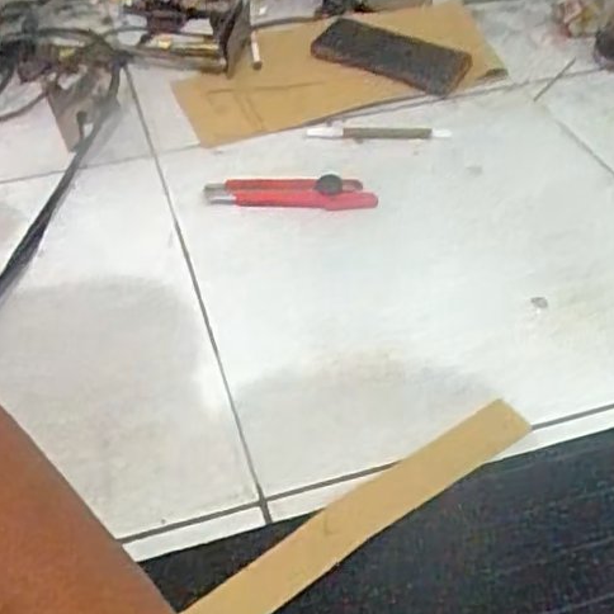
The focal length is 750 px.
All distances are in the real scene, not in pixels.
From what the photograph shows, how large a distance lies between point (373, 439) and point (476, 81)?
464 millimetres

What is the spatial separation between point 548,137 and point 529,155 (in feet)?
0.12

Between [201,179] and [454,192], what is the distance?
0.23 m

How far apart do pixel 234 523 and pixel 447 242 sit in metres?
0.30

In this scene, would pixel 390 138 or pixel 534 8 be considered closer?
pixel 390 138

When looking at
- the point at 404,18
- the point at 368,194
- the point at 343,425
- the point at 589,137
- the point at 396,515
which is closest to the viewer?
the point at 396,515

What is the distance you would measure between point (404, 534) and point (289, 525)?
0.07 m

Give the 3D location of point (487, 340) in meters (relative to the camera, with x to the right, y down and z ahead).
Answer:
(0.135, 0.025, 0.573)

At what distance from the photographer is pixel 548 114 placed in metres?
0.76

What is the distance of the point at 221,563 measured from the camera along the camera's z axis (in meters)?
0.44

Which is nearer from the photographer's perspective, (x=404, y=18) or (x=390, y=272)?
(x=390, y=272)

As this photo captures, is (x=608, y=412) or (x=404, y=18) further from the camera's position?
(x=404, y=18)

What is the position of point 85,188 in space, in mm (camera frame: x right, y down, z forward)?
(-209, -112, 699)

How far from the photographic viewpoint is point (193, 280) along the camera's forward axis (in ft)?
1.97

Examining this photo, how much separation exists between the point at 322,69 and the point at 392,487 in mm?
511

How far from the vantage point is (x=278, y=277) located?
622 mm

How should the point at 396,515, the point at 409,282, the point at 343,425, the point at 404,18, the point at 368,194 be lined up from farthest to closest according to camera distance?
the point at 404,18 > the point at 368,194 > the point at 409,282 > the point at 343,425 > the point at 396,515

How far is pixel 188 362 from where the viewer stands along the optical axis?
1.824 ft

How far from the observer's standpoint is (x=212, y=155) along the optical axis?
2.391 feet

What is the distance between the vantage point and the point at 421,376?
1.796 feet

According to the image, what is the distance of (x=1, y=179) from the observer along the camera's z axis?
27.95 inches

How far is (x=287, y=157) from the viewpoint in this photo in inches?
28.09

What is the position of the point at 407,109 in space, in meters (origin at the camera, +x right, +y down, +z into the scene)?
(0.102, -0.201, 0.770)
